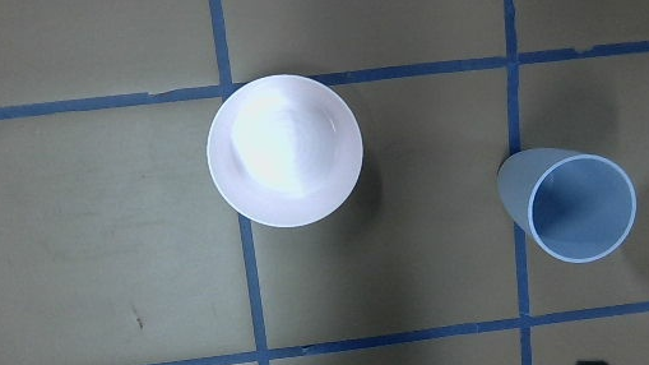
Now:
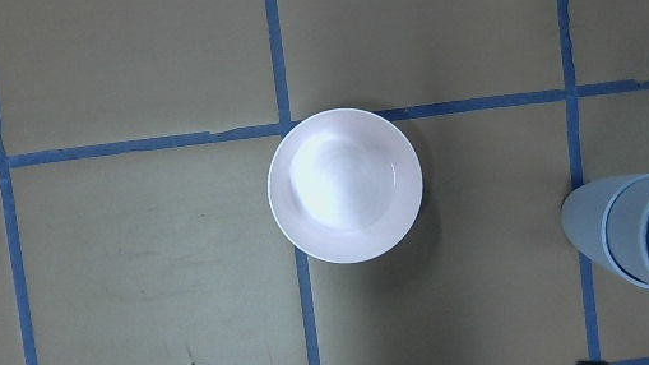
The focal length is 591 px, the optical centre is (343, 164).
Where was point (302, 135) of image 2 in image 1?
[243, 100]
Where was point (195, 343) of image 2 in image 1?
[140, 301]
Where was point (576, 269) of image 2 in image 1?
[511, 230]
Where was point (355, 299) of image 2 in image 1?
[296, 258]
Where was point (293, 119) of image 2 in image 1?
[235, 81]
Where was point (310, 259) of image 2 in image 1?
[252, 221]
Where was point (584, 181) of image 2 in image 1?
[521, 148]
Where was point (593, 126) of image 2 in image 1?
[532, 94]
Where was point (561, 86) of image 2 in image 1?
[503, 53]
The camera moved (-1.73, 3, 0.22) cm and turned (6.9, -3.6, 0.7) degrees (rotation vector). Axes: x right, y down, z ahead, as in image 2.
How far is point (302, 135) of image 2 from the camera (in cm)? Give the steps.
In image 1: (243, 100)
Lens distortion: small
Corrected for the turn = (243, 100) rotated by (-6.9, 3.6, -0.7) degrees = (281, 173)
Disparity in y = 173 - 135 = 38 px
Pixels from centre = 173 - 164 = 9 px
Depth = (focal length × move down - pixels from centre × move ahead) / disparity = (591 × 3 - 9 × 0.22) / 38 = (1773 - 1.98) / 38 = 1771.02 / 38 = 46.6 cm
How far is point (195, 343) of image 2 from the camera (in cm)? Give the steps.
In image 1: (140, 301)
Lens distortion: small
Corrected for the turn = (140, 301) rotated by (-6.9, 3.6, -0.7) degrees = (176, 377)
Disparity in y = 377 - 343 = 34 px
Pixels from centre = 377 - 164 = 213 px
Depth = (focal length × move down - pixels from centre × move ahead) / disparity = (591 × 3 - 213 × 0.22) / 34 = (1773 - 46.86) / 34 = 1726.14 / 34 = 50.8 cm
